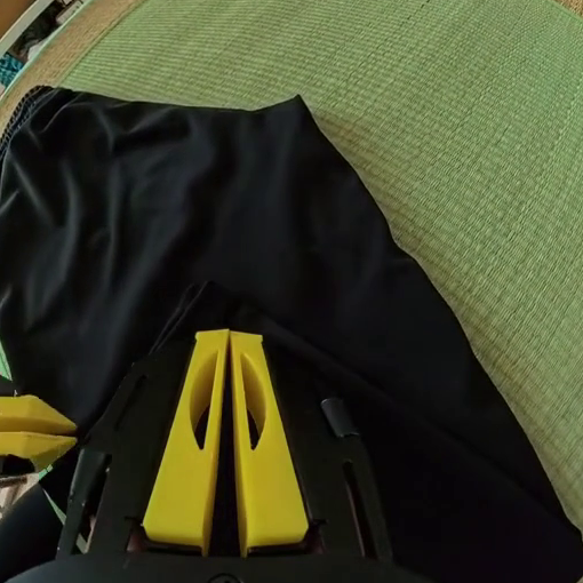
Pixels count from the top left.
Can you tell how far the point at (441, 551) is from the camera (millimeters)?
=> Looks like 100 millimeters.
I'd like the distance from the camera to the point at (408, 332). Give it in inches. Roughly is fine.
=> The point at (408, 332) sits about 5 inches away.
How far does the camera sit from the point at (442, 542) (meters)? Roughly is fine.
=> Approximately 0.10 meters.
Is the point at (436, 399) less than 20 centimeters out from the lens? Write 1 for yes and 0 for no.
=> 1
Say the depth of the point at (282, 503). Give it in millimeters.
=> That's 59 millimeters.
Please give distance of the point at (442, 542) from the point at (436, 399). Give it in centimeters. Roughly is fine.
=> Somewhere around 6 centimeters.
